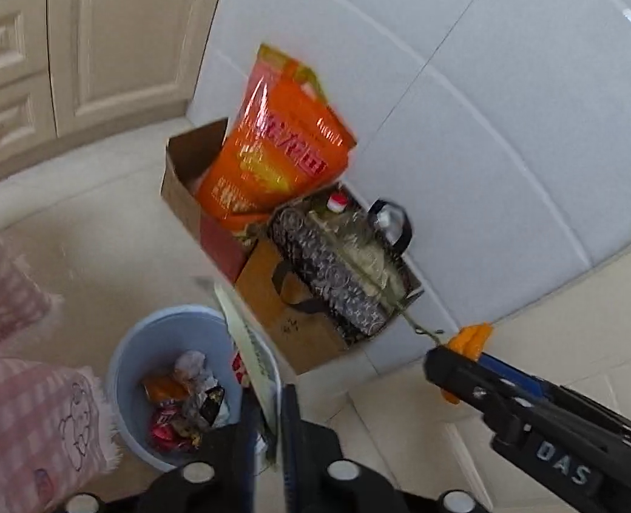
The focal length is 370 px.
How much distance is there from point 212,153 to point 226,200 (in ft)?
0.619

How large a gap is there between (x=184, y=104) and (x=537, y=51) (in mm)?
948

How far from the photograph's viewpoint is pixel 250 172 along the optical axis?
0.744 m

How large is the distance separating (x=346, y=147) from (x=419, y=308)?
34.5 centimetres

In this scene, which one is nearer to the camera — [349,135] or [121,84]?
[349,135]

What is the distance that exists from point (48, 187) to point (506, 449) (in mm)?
1030

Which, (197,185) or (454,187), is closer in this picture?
(454,187)

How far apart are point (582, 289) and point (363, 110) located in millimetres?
463

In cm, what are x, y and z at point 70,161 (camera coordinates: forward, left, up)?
(83.1, 64.2, 28.1)

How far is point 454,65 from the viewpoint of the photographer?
0.487m

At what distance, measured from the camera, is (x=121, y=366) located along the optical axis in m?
0.447

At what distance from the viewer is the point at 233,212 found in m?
0.784

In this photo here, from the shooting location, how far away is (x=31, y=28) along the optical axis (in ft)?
1.558

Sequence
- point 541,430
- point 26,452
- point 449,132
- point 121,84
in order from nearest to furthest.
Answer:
point 541,430, point 26,452, point 449,132, point 121,84

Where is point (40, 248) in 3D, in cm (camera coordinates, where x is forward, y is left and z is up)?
(69.7, 62.7, 4.0)

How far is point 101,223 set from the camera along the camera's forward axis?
0.794 meters

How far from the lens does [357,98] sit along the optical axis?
25.11 inches

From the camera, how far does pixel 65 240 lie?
2.407ft

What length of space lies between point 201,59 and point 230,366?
0.801 metres

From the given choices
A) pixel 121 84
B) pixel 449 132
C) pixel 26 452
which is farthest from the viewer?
pixel 121 84

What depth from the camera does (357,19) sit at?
0.557 m

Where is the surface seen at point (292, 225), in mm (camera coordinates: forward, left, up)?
(633, 39, 52)

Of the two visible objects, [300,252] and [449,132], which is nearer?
[449,132]
